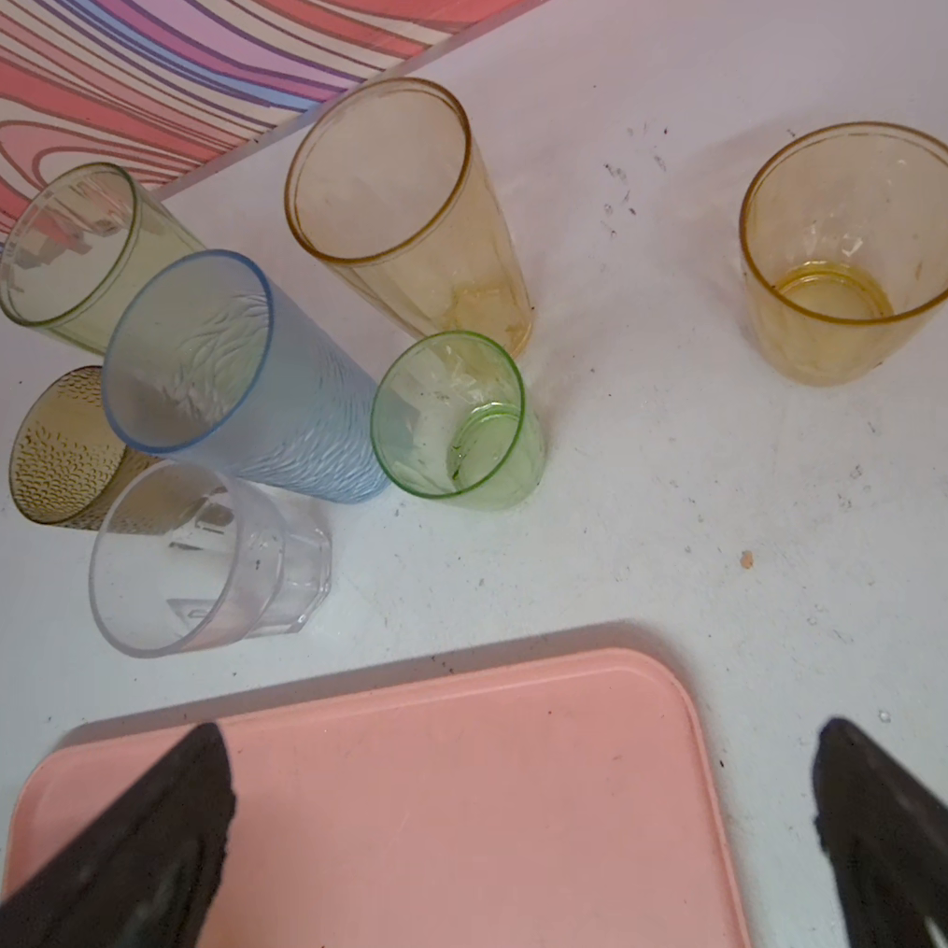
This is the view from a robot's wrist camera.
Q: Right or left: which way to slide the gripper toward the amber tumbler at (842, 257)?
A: Right
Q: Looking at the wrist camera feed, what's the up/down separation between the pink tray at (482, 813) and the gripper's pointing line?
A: Down: 204 millimetres
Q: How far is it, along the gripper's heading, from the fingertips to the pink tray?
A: ~116 millimetres
